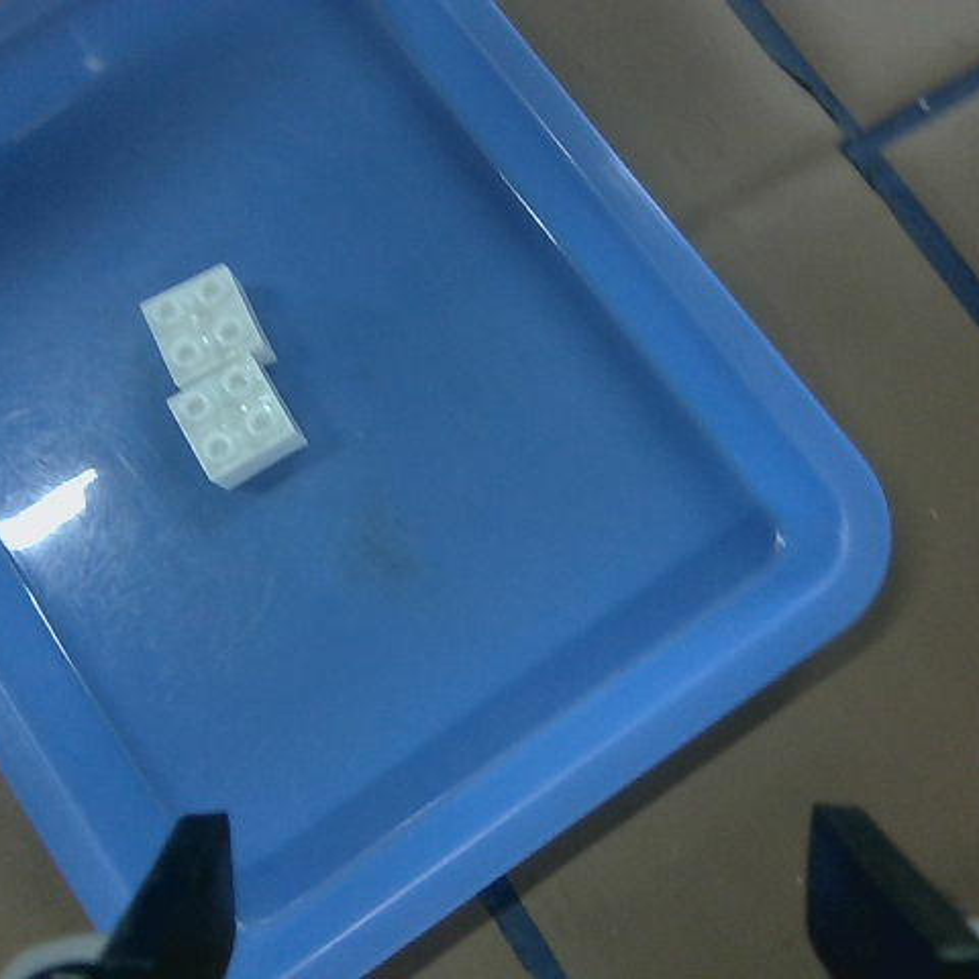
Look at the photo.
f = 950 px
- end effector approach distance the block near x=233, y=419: 15.8 cm
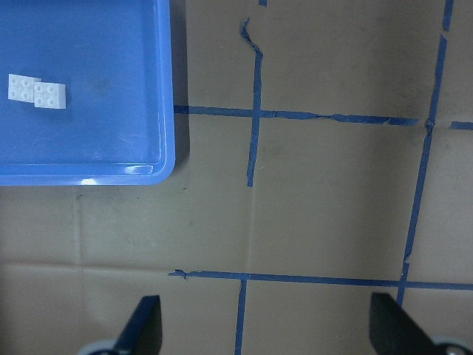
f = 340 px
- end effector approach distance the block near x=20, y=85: 29.6 cm
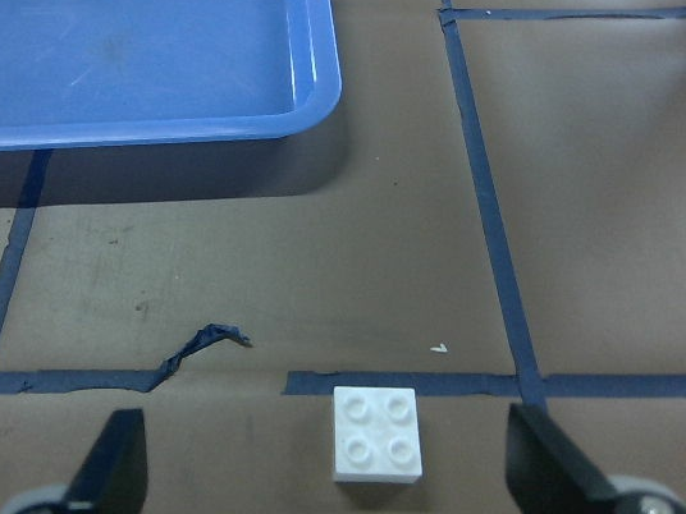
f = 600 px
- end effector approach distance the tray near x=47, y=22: 24.8 cm
